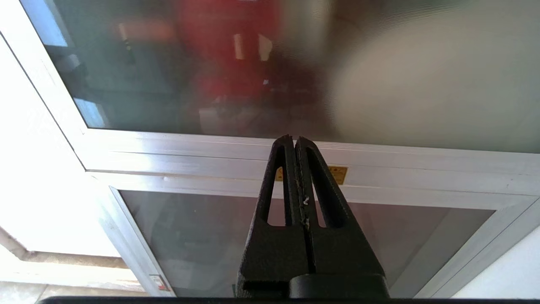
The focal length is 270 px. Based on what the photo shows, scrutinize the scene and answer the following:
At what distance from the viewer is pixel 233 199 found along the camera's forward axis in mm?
401

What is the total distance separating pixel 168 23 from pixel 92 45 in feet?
0.276

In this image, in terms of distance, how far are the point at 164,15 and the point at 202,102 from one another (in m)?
0.091

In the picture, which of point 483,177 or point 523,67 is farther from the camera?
point 483,177

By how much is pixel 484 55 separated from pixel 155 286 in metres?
0.733

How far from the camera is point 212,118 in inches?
12.31

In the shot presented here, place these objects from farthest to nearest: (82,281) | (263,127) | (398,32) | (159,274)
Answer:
(82,281) > (159,274) > (263,127) > (398,32)

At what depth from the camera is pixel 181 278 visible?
1.996ft

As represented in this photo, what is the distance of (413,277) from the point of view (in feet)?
1.698

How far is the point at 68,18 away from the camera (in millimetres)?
250

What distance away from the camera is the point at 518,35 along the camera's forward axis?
0.769 ft

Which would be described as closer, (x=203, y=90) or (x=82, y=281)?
(x=203, y=90)

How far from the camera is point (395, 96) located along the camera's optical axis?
0.907 feet

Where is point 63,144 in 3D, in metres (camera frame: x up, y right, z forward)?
(0.012, -0.265, 0.348)

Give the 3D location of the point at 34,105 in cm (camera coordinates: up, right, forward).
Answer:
(5.5, -26.8, 30.9)

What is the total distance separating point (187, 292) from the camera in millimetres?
676

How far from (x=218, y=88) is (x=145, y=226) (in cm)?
30.6

